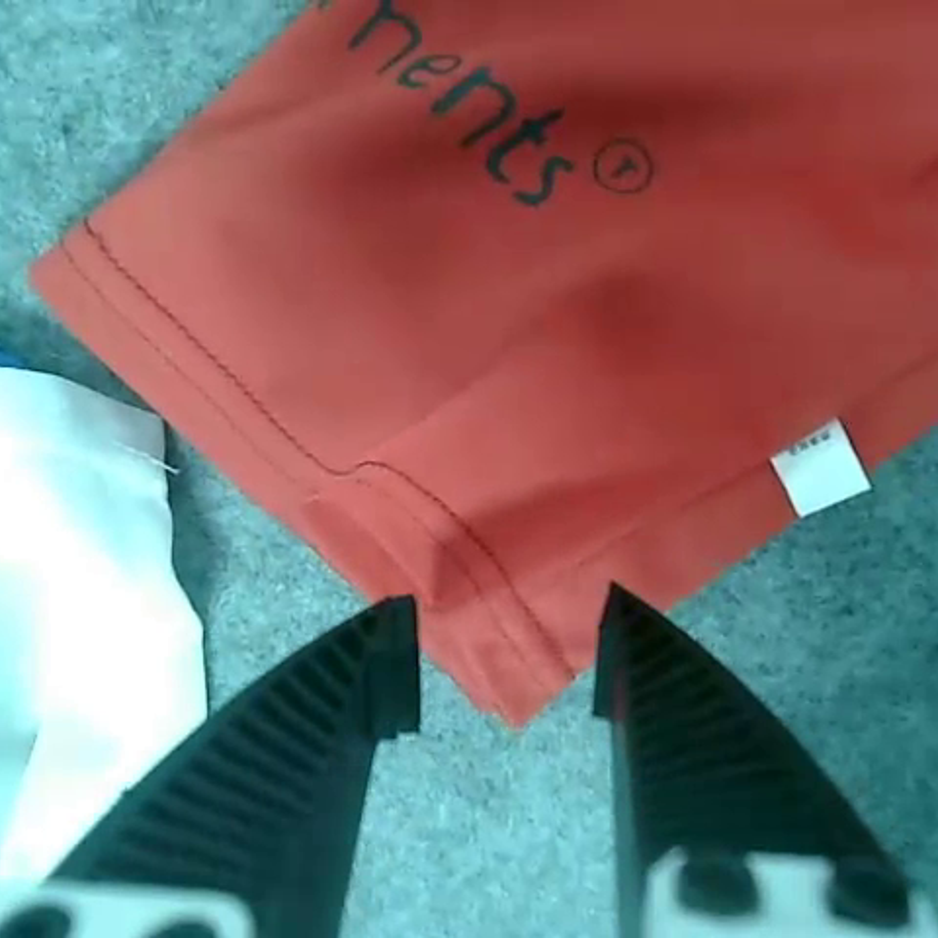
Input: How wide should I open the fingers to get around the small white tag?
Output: 1.6 centimetres.
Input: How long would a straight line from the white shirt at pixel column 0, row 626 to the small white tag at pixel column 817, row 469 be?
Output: 17.8 centimetres.
